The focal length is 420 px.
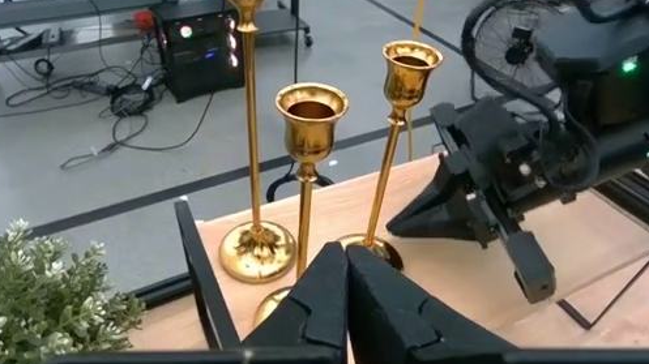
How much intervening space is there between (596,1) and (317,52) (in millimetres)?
2818

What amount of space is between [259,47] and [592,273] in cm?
290.2

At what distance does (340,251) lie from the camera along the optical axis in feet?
0.332

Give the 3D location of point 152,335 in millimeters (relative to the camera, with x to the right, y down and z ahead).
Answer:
(-186, 166, 443)

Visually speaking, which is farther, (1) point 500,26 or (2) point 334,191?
(1) point 500,26

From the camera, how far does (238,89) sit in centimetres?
254.0

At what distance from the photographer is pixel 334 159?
2.079 meters

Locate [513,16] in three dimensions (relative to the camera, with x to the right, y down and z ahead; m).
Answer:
(1.058, -0.929, 2.418)

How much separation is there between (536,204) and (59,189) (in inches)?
78.47

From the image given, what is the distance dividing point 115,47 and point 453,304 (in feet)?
9.992

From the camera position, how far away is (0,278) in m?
0.266

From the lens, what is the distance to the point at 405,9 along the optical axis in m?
3.714

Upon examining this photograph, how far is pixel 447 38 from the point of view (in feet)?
10.730

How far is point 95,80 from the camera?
2.489 meters

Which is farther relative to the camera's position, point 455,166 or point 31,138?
point 31,138

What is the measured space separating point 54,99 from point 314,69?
1.582 m

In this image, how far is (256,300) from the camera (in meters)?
0.327

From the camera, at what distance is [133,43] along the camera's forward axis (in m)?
2.693

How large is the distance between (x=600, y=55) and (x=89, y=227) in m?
1.801

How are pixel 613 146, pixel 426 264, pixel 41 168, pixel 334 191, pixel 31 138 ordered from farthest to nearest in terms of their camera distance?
pixel 31 138 → pixel 41 168 → pixel 334 191 → pixel 426 264 → pixel 613 146

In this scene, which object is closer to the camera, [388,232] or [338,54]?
[388,232]

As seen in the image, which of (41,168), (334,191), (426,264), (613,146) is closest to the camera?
(613,146)

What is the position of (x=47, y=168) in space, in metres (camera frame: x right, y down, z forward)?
(-1.304, -0.061, 1.907)
